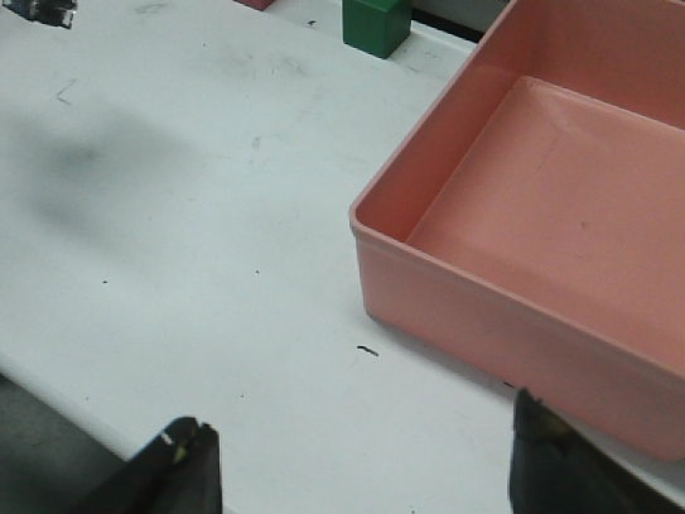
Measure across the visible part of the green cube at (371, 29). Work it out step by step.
True size ≈ 6.2 cm
Edge pixels: (343, 29), (409, 29)
Apparent size = 409 - 343 = 66 px
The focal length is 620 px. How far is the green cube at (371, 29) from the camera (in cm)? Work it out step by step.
Distance from the camera = focal length × true size / apparent size = 620 × 6.2 / 66 = 58.2 cm
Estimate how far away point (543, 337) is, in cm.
33.5
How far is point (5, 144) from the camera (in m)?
0.520
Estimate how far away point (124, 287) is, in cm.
44.3
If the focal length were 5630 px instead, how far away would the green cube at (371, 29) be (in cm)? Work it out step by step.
Distance from the camera = focal length × true size / apparent size = 5630 × 6.2 / 66 = 528.9 cm
